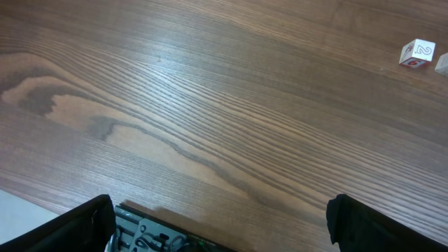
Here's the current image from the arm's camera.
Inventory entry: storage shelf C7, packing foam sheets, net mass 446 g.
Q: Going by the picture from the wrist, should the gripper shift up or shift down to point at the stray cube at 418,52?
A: up
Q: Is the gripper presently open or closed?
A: The gripper is open, with its two black fingers held apart.
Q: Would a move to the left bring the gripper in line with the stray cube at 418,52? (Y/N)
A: N
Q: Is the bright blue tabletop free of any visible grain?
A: The tabletop is brown rather than bright blue, and its grain is clearly visible.
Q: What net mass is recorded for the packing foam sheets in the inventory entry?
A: 446 g
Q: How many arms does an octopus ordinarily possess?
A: An octopus ordinarily possesses eight arms.
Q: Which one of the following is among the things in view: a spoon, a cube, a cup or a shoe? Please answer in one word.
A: Cube
